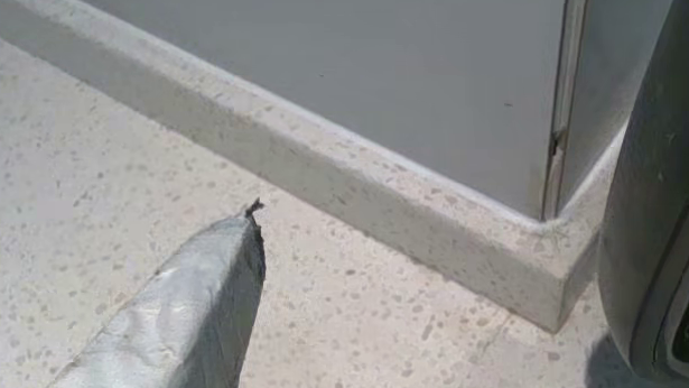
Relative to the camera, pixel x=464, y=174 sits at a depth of 11 inches.
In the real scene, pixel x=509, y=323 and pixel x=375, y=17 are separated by 5 inches, point to point.
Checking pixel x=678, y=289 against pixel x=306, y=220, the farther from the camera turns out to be pixel x=306, y=220.
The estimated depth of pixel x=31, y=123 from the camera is 16 inches.
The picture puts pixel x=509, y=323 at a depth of 11 inches.
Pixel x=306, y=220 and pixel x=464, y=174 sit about 3 inches from each other.
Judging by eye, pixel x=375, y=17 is 10 inches from the camera.
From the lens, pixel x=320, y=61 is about 11 inches away.
